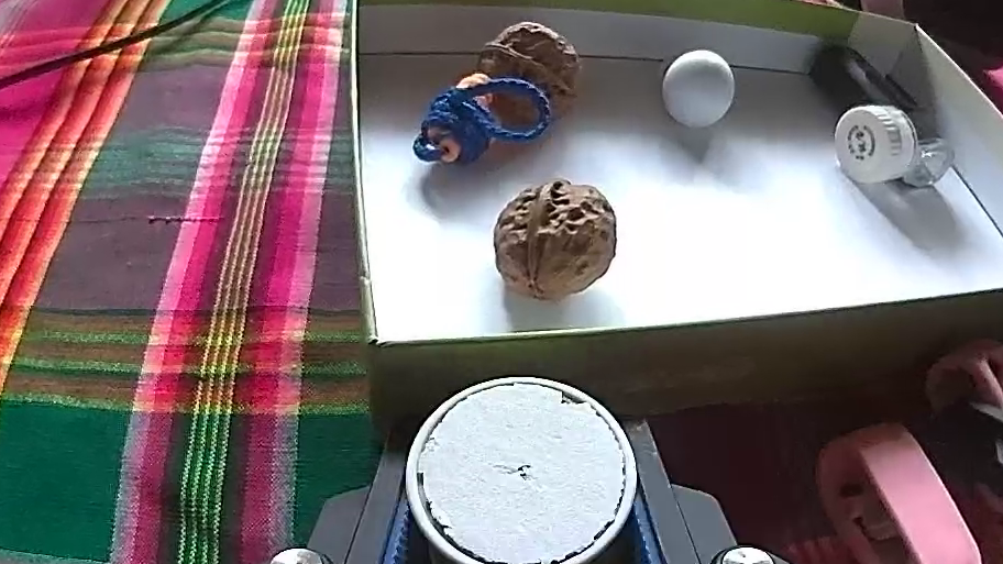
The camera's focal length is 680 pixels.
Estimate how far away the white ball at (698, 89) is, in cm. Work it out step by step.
Physical size ~ 2.6 cm
Endpoints: (693, 49), (703, 128)
Apparent size = sqrt((703 - 693)**2 + (128 - 49)**2) = 80 px
Distance = focal length * physical size / apparent size = 680 * 2.6 / 80 = 22.1 cm
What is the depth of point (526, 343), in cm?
11.5
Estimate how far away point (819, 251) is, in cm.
19.4
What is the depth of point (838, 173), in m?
0.22
